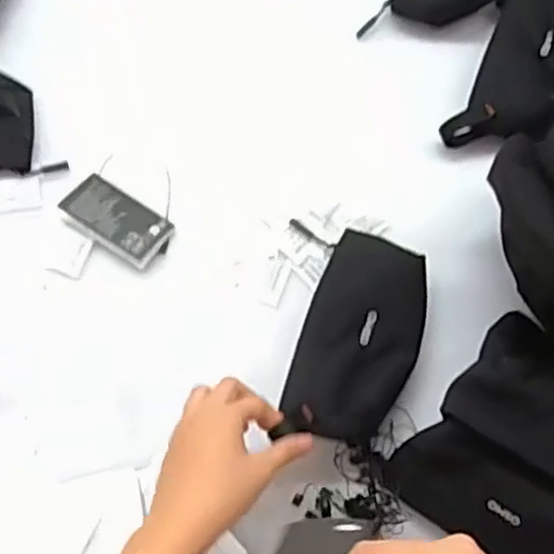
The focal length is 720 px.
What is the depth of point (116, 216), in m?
0.61
